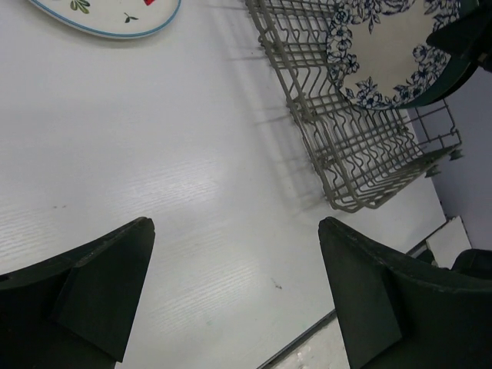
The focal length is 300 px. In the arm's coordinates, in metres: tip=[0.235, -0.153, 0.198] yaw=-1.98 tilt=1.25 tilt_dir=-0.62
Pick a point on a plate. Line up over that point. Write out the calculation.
Plate: pixel (106, 18)
Where the gripper would land: (139, 252)
Offset right in the image ≈ -0.066 m
Offset up in the image ≈ 0.252 m
Image right, in the arm's axes = (cos(yaw), sin(yaw)) = (cos(-1.98), sin(-1.98)) = (-0.398, -0.917)
Image up, in the arm's axes = (-sin(yaw), cos(yaw)) = (0.917, -0.398)
Move = offset right * image right + offset up * image up = -0.066 * (-0.398, -0.917) + 0.252 * (0.917, -0.398) = (0.257, -0.040) m
New position = tip + move = (0.235, -0.153) + (0.257, -0.040) = (0.492, -0.193) m
Distance to move = sqrt(0.257^2 + (-0.040)^2) = 0.260 m
Already lined up (within 0.02 m)? 0.260 >= 0.02, so no
